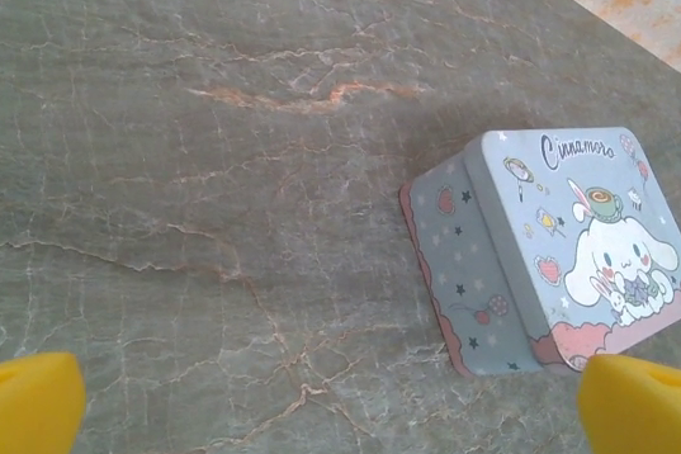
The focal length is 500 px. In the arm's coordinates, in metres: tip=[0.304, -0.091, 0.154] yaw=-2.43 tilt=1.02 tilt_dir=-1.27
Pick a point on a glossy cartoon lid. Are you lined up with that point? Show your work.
Glossy cartoon lid: pixel (596, 258)
Where the gripper would land if lowered straight down: (146, 407)
Offset right in the image ≈ 0.216 m
Offset up in the image ≈ 0.076 m
Image right, in the arm's axes = (cos(yaw), sin(yaw)) = (cos(-2.43), sin(-2.43)) = (-0.757, -0.653)
Image up, in the arm's axes = (-sin(yaw), cos(yaw)) = (0.653, -0.757)
Move = offset right × image right + offset up × image up = 0.216 × (-0.757, -0.653) + 0.076 × (0.653, -0.757) = (-0.114, -0.199) m
Goal = tip + move = (0.304, -0.091) + (-0.114, -0.199) = (0.190, -0.290) m
Length of the move = √((-0.114)² + (-0.199)²) = 0.229 m
Lined up (within 0.02 m)? 0.229 ≥ 0.02, so no
